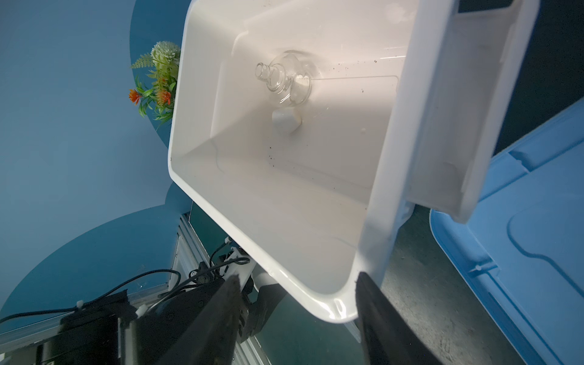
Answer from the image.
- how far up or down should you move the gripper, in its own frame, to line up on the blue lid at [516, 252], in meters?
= 0.055 down
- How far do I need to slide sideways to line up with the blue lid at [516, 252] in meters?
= 0.195 to the right
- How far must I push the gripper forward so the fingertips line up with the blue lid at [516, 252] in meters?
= 0.064
